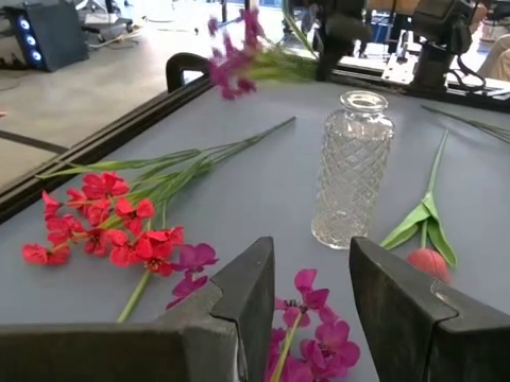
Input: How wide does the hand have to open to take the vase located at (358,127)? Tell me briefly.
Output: 0.050 metres
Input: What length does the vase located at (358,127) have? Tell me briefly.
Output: I'd guess 0.137 metres.
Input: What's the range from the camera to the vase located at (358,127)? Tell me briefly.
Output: It's roughly 0.252 metres from the lens.
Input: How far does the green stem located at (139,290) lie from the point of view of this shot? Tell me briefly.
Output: About 0.265 metres from the camera.
